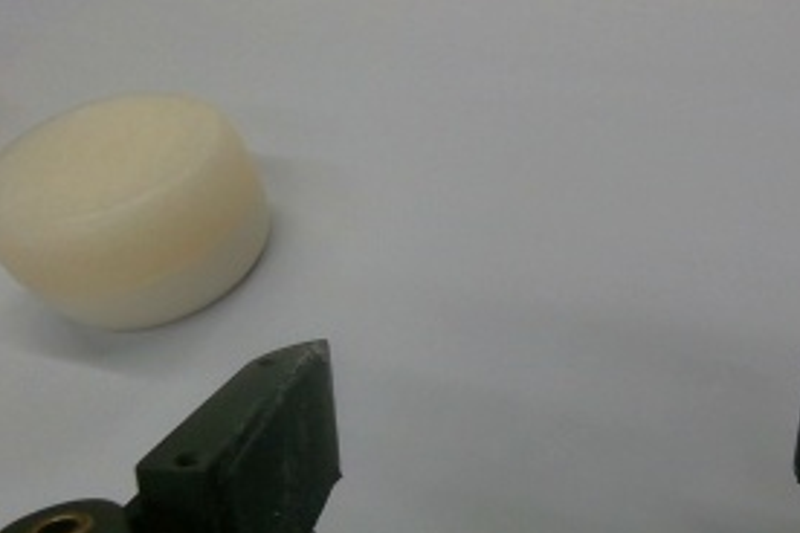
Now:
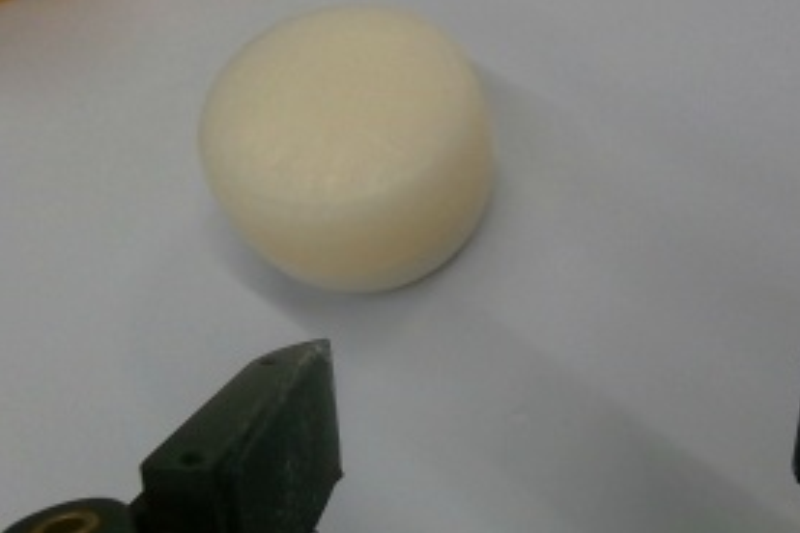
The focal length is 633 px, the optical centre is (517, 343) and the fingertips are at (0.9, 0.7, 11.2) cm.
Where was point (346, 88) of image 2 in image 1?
[120, 140]
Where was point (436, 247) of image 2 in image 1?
[220, 256]
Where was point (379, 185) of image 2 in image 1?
[155, 194]
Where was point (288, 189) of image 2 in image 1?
[68, 212]
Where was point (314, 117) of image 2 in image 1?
[92, 163]
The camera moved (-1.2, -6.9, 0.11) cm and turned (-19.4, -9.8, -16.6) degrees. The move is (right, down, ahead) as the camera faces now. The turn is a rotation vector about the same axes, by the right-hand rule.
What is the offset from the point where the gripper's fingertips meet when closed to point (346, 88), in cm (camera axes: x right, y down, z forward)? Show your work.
In image 1: (120, 140)
Lens distortion: small
Without the rotation = (120, 140) rotated by (19.4, 9.8, 16.6) degrees = (304, -214)
Shift in y = -214 - 88 = -302 px
Pixels from centre = -214 - 343 = -557 px
Depth = (focal length * move down - pixels from centre * move ahead) / shift = (633 * (-6.9) - (-557) * 0.11) / (-302) = (-4367.7 - (-61.27)) / (-302) = -4306.43 / (-302) = 14.3 cm
Right of the camera = (x - centre x) * depth / focal length = (346 - 517) * 14.3 / 633 = -3.9 cm
Down from the camera = (y - centre y) * depth / focal length = (88 - 343) * 14.3 / 633 = -5.8 cm
Offset = (right, down, depth) - fingertips = (-3.9, -5.8, 14.3) - (0.9, 0.7, 11.2) = (-4.8, -6.5, 3.1) cm
If I closed now, would that point be between the fingertips? no
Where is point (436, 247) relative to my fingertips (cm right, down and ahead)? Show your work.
In image 1: (220, 256)
Lens distortion: small
Without the rotation = (220, 256) rotated by (19.4, 9.8, 16.6) degrees = (384, -42)
Shift in y = -42 - 247 = -289 px
Pixels from centre = -42 - 343 = -385 px
Depth = (focal length * move down - pixels from centre * move ahead) / shift = (633 * (-6.9) - (-385) * 0.11) / (-289) = (-4367.7 - (-42.35)) / (-289) = -4325.35 / (-289) = 15.0 cm
Right of the camera = (x - centre x) * depth / focal length = (436 - 517) * 15.0 / 633 = -1.9 cm
Down from the camera = (y - centre y) * depth / focal length = (247 - 343) * 15.0 / 633 = -2.3 cm
Offset = (right, down, depth) - fingertips = (-1.9, -2.3, 15.0) - (0.9, 0.7, 11.2) = (-2.8, -3.0, 3.8) cm
If I closed now, would that point be between the fingertips? no
